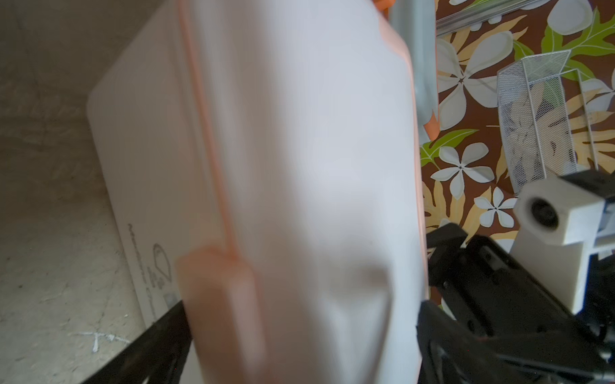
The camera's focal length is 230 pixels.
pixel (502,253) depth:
19.7 cm
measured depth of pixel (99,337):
13.9 cm
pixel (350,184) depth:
7.8 cm
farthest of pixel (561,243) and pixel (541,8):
pixel (541,8)
